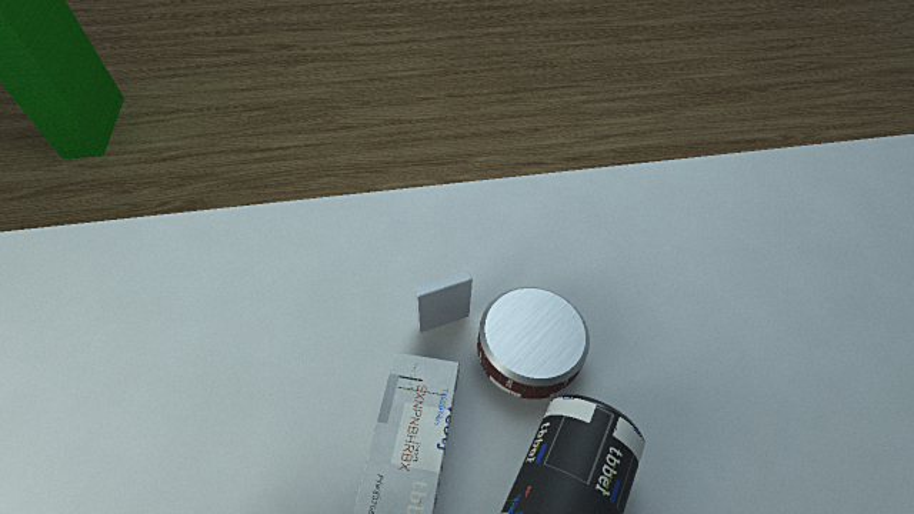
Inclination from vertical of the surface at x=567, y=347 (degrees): 90°
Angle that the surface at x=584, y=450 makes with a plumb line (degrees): 83°
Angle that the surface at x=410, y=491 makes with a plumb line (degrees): 90°
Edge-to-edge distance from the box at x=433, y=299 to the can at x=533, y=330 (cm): 1.5 cm
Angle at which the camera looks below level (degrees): 54°
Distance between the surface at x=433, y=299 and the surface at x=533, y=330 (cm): 8.0 cm
